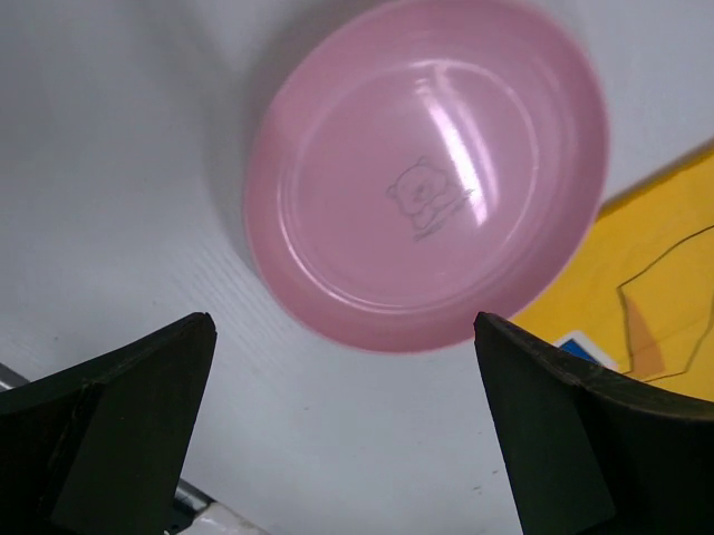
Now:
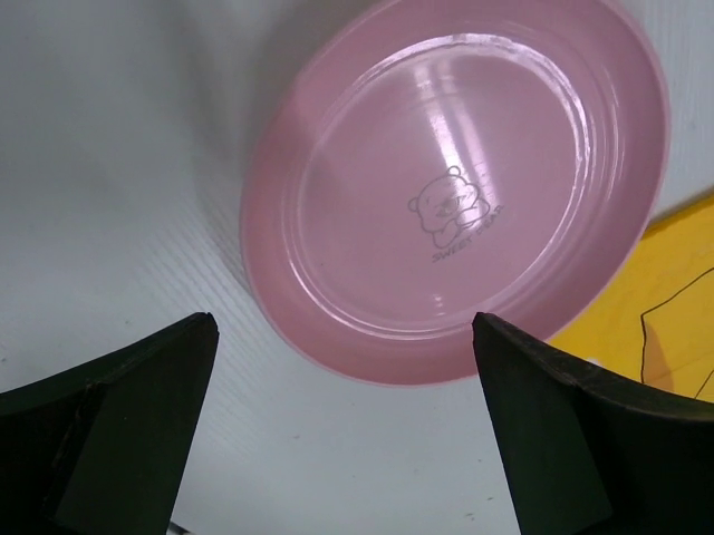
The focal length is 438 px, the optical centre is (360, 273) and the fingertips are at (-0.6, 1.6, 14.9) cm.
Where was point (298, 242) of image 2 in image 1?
[295, 229]
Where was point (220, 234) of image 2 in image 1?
[228, 224]
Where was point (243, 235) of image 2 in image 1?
[247, 226]
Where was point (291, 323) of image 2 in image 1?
[293, 299]
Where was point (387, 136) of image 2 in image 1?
[366, 134]
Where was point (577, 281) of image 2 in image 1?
[546, 255]
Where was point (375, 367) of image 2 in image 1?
[371, 337]
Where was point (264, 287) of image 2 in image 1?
[268, 267]
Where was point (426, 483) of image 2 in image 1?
[431, 454]
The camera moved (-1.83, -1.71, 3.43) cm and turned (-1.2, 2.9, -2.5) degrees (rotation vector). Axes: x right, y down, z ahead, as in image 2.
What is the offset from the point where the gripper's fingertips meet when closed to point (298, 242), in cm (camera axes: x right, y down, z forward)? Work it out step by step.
In image 1: (295, 229)
Lens distortion: small
With the camera's turn undone = (295, 229) rotated by (1.2, -2.9, 2.5) degrees = (274, 216)
Parallax in y = 216 - 242 = -26 px
Pixels from centre = 216 - 273 = -57 px
Depth = (focal length * move down - pixels from centre * move ahead) / parallax = (438 * (-1.71) - (-57) * 3.43) / (-26) = (-748.98 - (-195.51)) / (-26) = -553.47 / (-26) = 21.3 cm
Right of the camera = (x - centre x) * depth / focal length = (298 - 360) * 21.3 / 438 = -3.0 cm
Down from the camera = (y - centre y) * depth / focal length = (242 - 273) * 21.3 / 438 = -1.5 cm
From the fingertips = (right, down, depth) - fingertips = (-3.0, -1.5, 21.3) - (-0.6, 1.6, 14.9) = (-2.4, -3.1, 6.4) cm
Is that point where the fingertips would close? no
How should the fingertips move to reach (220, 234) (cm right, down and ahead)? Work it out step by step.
In image 1: (228, 224)
Lens distortion: small
With the camera's turn undone = (228, 224) rotated by (1.2, -2.9, 2.5) degrees = (206, 207)
Parallax in y = 207 - 234 = -27 px
Pixels from centre = 207 - 273 = -66 px
Depth = (focal length * move down - pixels from centre * move ahead) / parallax = (438 * (-1.71) - (-66) * 3.43) / (-27) = (-748.98 - (-226.38)) / (-27) = -522.6 / (-27) = 19.4 cm
Right of the camera = (x - centre x) * depth / focal length = (220 - 360) * 19.4 / 438 = -6.2 cm
Down from the camera = (y - centre y) * depth / focal length = (234 - 273) * 19.4 / 438 = -1.7 cm
From the fingertips = (right, down, depth) - fingertips = (-6.2, -1.7, 19.4) - (-0.6, 1.6, 14.9) = (-5.6, -3.3, 4.5) cm
Is that point where the fingertips would close? no
